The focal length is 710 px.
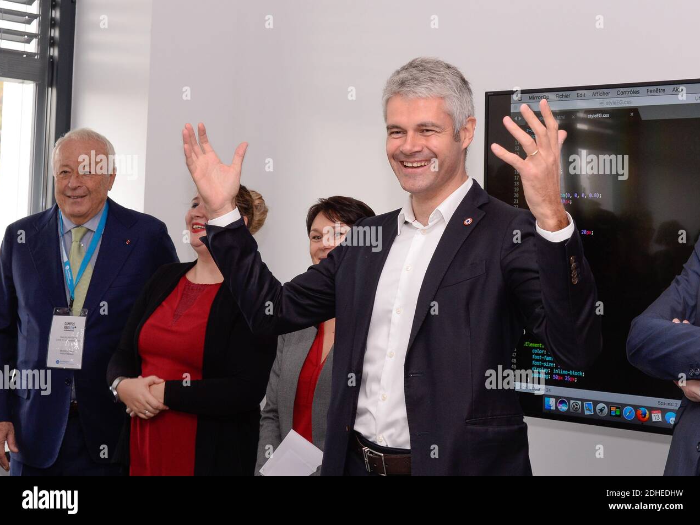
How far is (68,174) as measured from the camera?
117 inches

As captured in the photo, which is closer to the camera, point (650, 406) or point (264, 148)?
point (650, 406)

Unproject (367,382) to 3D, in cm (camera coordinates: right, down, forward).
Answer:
(4, 28, 167)

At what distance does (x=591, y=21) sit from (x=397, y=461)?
1.98 metres

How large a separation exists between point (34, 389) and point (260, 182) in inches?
65.2

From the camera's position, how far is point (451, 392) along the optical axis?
5.11 feet

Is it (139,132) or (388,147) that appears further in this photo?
(139,132)

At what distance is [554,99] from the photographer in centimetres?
256

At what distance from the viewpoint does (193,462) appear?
2.37m

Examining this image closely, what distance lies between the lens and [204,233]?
2.67m

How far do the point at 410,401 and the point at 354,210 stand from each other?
1.07m

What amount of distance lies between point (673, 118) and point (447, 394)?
140 centimetres

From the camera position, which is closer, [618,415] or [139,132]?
[618,415]

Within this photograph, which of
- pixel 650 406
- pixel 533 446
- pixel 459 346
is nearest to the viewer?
pixel 459 346

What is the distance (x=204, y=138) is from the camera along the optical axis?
184cm

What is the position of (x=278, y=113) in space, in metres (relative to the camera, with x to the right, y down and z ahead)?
(-0.38, -0.80, 3.83)

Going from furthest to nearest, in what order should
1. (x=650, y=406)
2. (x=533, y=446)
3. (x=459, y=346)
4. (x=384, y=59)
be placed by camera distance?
(x=384, y=59) > (x=533, y=446) > (x=650, y=406) > (x=459, y=346)

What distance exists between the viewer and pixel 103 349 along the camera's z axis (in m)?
2.81

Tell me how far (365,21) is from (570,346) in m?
2.53

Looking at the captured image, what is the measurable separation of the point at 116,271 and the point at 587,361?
6.73 feet

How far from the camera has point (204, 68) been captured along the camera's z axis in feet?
12.3

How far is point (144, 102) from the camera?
3.51 m

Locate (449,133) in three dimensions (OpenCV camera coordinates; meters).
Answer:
(0.23, -0.30, 1.65)
